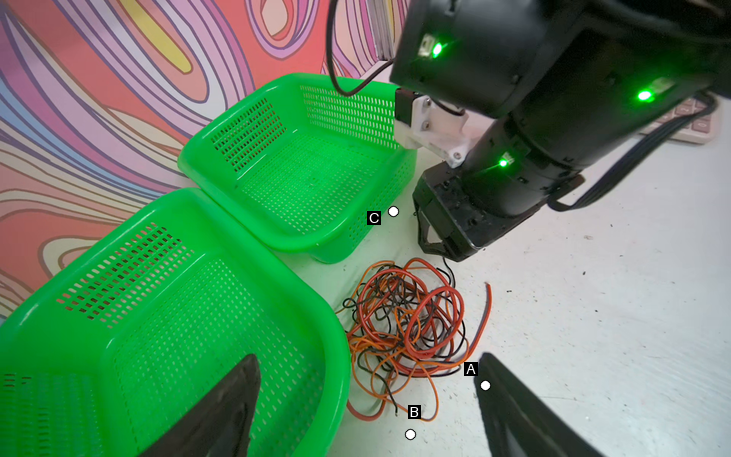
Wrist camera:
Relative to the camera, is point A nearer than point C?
yep
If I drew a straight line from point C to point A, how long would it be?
About 11.1 inches apart.
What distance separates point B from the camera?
Somewhere near 8.5 inches.
